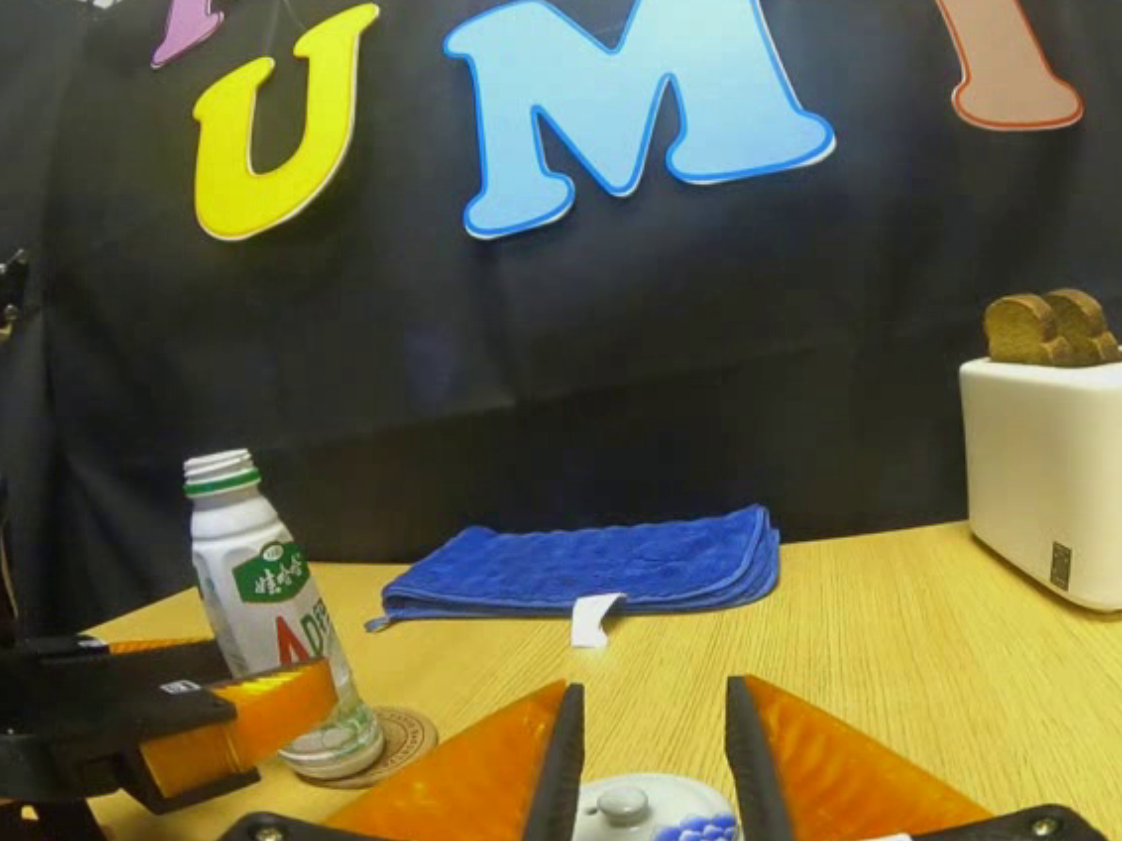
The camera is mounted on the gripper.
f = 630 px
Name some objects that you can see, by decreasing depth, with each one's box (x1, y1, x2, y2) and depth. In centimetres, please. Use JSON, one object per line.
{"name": "yellow letter U", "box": [192, 4, 381, 240], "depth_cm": 60.9}
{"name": "blue towel", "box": [367, 506, 779, 631], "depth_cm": 46.0}
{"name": "round brown coaster", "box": [299, 706, 438, 789], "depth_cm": 28.4}
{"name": "white green bottle", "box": [184, 448, 383, 778], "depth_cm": 21.9}

